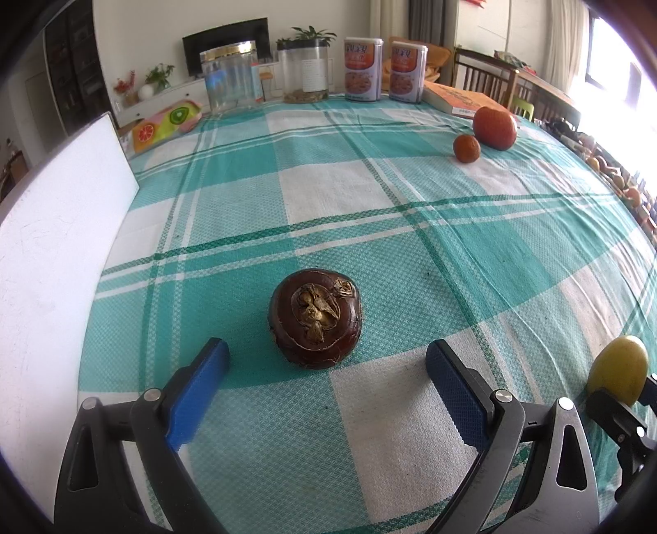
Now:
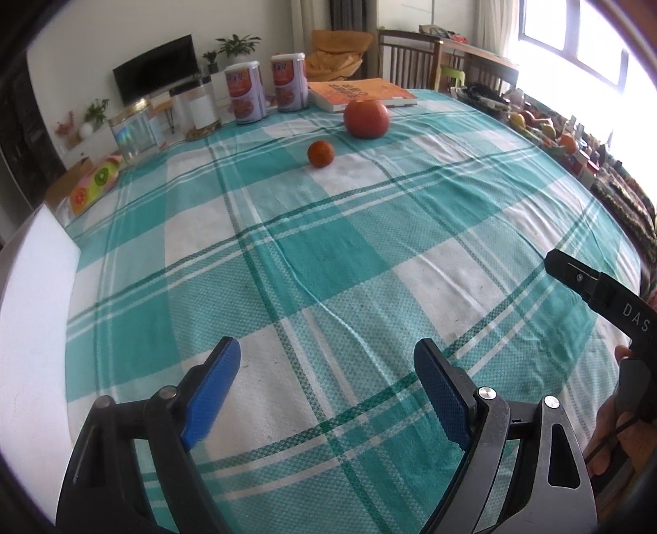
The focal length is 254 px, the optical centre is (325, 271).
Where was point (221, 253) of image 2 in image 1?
[381, 223]
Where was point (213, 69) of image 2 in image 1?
hidden
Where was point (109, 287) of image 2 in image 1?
[182, 237]
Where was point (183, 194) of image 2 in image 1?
[301, 147]
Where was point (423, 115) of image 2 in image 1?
[529, 140]
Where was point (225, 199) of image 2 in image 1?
[366, 164]
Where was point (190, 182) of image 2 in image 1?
[307, 138]
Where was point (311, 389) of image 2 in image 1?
hidden
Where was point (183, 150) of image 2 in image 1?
[286, 109]
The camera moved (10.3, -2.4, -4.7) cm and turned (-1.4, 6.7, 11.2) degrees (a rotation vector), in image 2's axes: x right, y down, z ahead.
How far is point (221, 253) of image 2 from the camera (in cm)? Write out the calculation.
Match in image 1: (381, 223)
Lens distortion: too large to triangulate
Estimated depth ≈ 21.3 cm
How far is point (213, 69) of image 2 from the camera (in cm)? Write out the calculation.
Match in image 1: hidden, so can't triangulate
Estimated depth ≈ 175.1 cm
